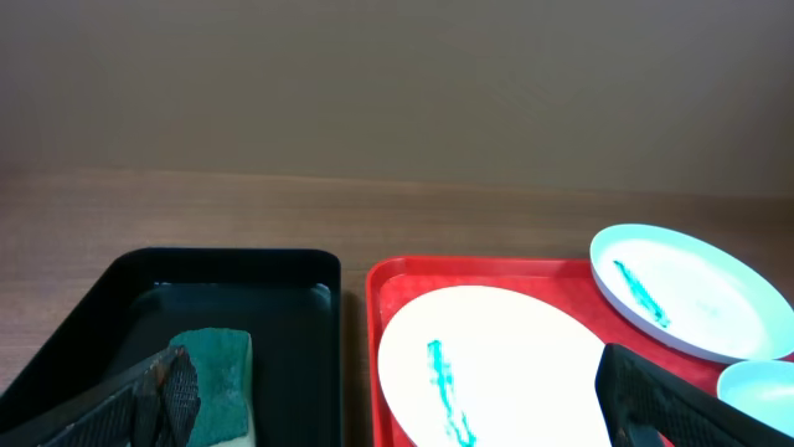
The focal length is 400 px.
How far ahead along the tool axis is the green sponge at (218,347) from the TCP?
13.5 cm.
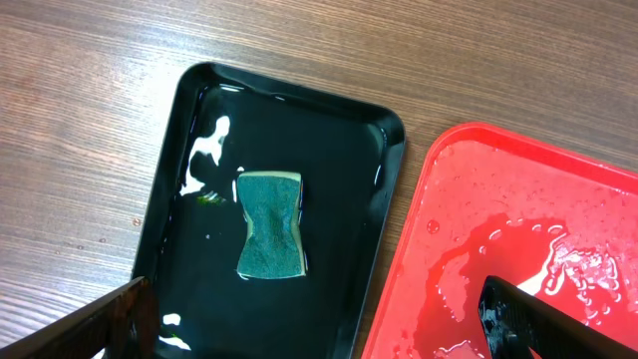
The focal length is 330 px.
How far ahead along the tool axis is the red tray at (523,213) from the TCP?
19.1 cm.
